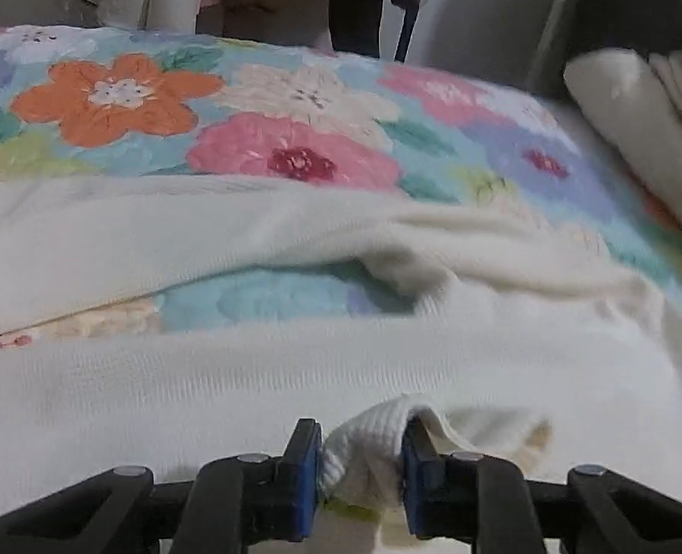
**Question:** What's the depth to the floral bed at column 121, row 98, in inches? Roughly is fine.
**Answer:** 17 inches

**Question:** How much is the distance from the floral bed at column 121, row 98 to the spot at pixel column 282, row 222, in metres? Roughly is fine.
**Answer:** 0.24 metres

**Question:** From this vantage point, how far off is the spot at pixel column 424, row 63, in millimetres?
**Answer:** 1235 millimetres

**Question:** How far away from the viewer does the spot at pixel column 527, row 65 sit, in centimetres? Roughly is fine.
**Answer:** 124 centimetres

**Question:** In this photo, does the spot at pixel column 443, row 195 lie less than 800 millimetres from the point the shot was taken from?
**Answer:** yep

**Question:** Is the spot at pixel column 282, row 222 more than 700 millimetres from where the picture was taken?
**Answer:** nope

